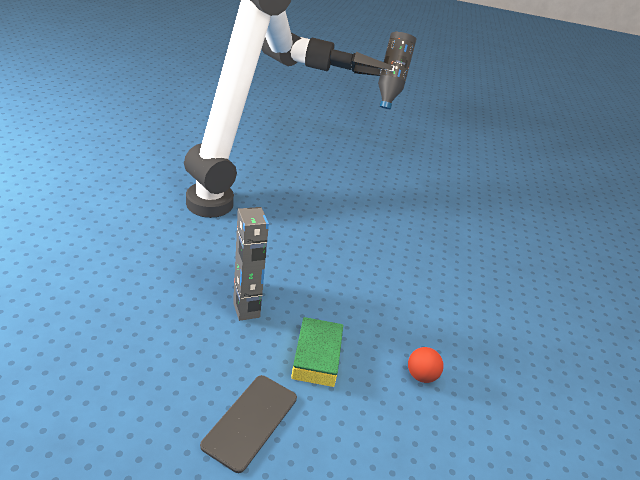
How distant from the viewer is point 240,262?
2.769ft

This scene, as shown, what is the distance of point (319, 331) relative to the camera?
2.845ft

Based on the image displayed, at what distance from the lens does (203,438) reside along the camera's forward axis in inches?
28.27

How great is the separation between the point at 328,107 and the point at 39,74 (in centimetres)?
90.4

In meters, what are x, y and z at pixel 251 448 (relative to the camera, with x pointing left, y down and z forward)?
(0.094, 0.285, 0.714)

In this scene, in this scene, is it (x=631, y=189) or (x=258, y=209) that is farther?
(x=631, y=189)

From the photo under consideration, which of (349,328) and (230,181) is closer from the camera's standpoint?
(349,328)

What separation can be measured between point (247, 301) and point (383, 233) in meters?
0.41

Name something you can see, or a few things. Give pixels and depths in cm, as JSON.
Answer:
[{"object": "box", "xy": [250, 262], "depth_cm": 83.6}, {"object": "sponge", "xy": [318, 352], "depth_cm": 83.1}]

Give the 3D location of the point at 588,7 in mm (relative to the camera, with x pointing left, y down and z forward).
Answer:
(-1688, -1462, 3288)

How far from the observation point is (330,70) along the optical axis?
2006 mm

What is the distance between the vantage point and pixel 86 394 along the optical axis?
2.479 feet

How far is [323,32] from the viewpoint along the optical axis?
2407 mm

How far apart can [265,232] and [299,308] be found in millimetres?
205

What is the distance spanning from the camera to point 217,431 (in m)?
0.73

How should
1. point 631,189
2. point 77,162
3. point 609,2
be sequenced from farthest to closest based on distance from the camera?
1. point 609,2
2. point 631,189
3. point 77,162

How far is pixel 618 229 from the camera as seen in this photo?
1337 millimetres

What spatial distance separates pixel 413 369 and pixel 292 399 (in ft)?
0.65
